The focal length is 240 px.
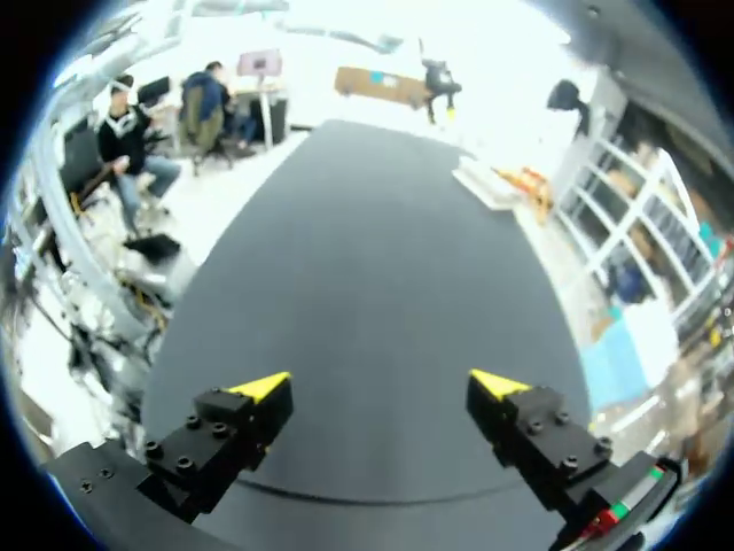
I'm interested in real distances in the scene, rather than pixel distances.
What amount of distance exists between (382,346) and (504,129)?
3.033m

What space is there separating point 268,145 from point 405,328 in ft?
9.028

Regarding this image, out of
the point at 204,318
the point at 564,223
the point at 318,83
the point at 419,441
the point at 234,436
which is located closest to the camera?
the point at 234,436

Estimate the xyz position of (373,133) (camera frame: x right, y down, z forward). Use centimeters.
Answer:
(-2.1, -59.3, 82.1)

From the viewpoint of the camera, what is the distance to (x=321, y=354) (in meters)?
0.273

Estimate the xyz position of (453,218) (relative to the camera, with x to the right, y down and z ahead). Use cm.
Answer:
(17.0, -15.3, 52.4)

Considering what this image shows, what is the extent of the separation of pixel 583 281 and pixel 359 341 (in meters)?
2.870

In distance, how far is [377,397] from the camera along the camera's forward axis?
0.255m

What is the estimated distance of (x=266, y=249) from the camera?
353mm

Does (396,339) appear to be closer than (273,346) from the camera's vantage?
No

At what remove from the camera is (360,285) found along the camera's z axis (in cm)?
34.8

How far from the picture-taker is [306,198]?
1.498 feet

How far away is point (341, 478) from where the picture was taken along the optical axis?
18.9cm

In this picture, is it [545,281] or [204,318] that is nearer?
[204,318]

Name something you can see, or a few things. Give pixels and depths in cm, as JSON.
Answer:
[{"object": "bag", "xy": [487, 185], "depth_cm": 60.9}]

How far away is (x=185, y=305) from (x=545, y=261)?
2590mm

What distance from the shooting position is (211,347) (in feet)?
0.787

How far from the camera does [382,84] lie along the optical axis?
5.354 ft
